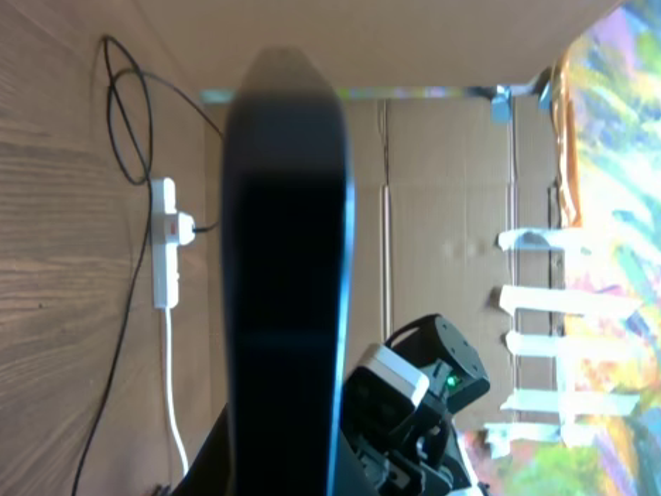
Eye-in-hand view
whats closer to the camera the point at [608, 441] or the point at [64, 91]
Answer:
point at [64, 91]
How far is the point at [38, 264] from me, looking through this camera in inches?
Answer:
15.5
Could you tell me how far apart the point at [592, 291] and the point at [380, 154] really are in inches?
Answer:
24.1
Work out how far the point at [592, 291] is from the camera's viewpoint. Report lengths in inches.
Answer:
46.1
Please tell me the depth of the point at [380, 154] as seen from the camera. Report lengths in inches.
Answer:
44.6
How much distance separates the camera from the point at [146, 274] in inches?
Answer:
26.3
